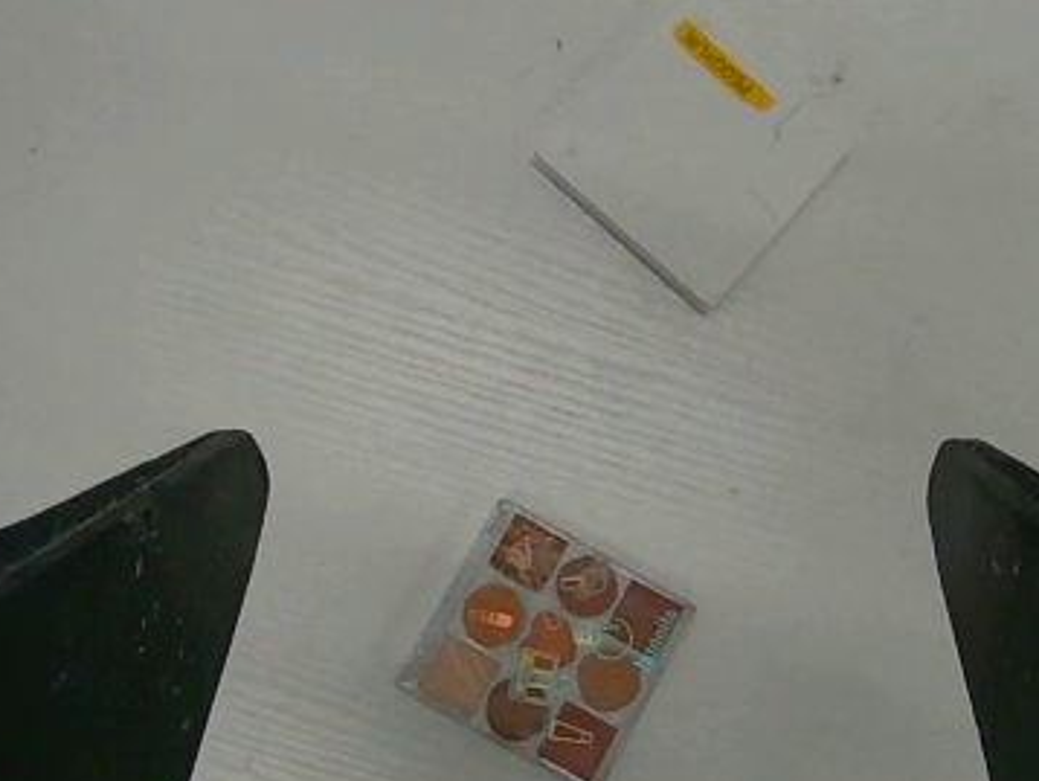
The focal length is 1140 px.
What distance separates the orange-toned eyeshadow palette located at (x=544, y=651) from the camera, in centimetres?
~34.5 centimetres.

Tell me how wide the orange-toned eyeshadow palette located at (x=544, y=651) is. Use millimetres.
~69 millimetres.

